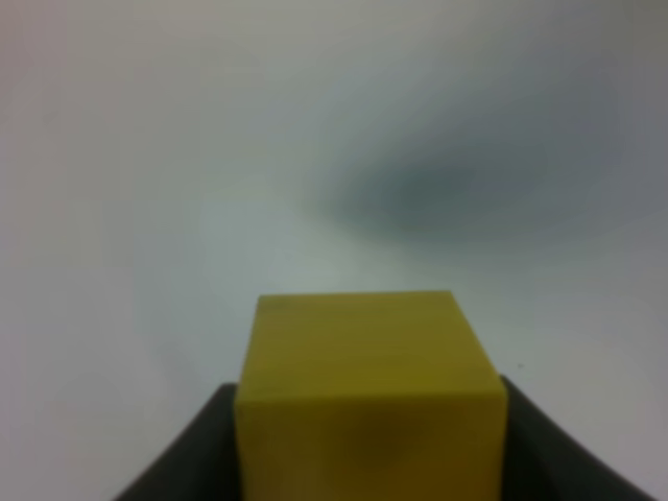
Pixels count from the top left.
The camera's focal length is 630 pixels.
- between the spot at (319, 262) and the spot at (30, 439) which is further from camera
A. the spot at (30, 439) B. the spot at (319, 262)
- A. the spot at (30, 439)
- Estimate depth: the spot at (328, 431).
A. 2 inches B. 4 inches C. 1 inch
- B. 4 inches
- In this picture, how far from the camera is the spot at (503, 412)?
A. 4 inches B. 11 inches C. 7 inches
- A. 4 inches
